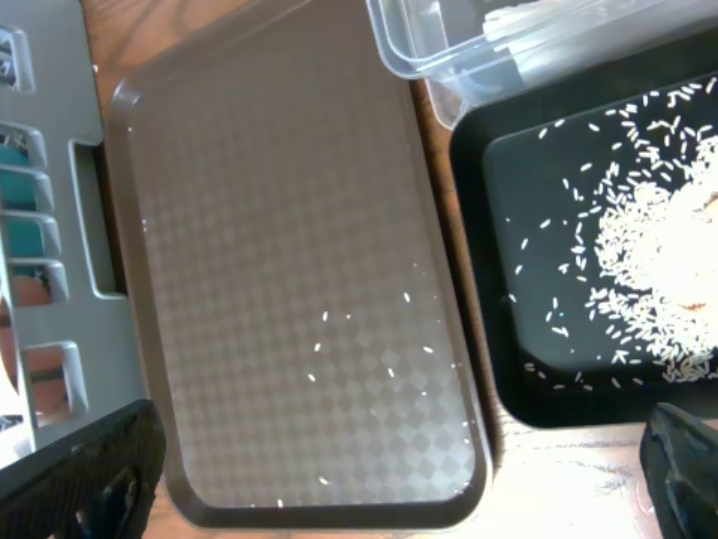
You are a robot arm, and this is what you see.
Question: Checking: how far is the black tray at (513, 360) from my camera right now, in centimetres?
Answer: 30.5 centimetres

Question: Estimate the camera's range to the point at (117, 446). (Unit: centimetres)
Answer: 8.5 centimetres

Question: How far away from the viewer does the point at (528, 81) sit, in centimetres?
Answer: 27.3 centimetres

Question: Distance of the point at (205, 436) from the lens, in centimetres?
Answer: 43.2 centimetres

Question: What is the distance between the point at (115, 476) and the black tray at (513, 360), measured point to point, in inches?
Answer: 10.3 inches

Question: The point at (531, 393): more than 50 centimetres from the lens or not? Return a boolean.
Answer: false

